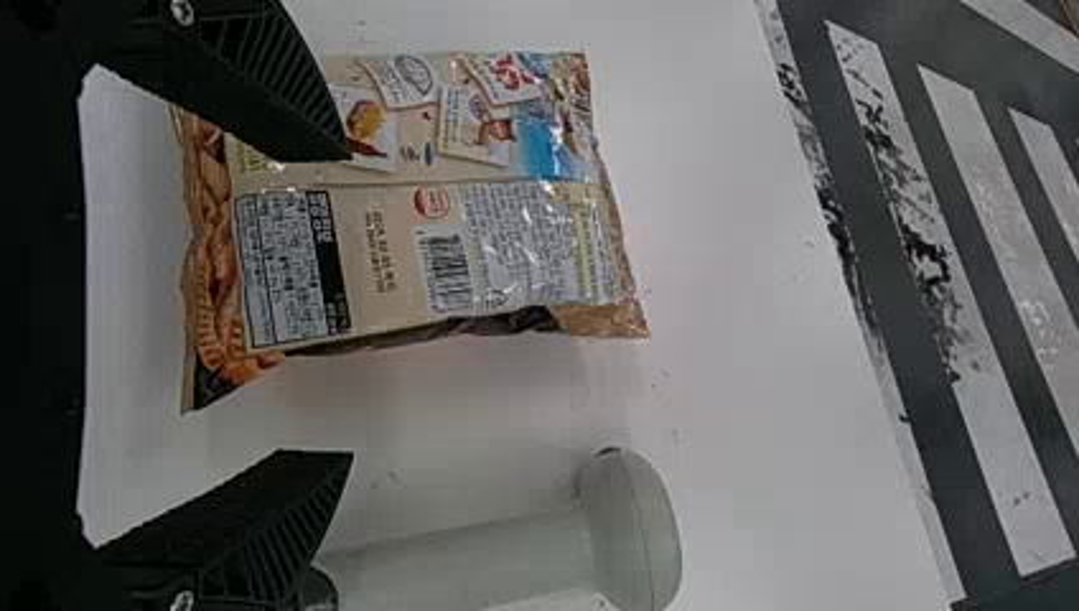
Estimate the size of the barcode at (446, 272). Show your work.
Physical size ≈ 3.6 cm
Opposite edges: (438, 228), (453, 310)
Size in the image = √((453 - 438)² + (310 - 228)²) = 83 px
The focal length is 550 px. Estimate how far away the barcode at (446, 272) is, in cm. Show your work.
Distance from the camera = focal length · physical size / size in the image = 550 · 3.6 / 83 = 23.9 cm
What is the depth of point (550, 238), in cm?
26.1
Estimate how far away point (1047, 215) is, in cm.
291.4
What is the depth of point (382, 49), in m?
0.32
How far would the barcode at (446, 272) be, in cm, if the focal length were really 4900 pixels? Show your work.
Distance from the camera = focal length · physical size / size in the image = 4900 · 3.6 / 83 = 212.5 cm
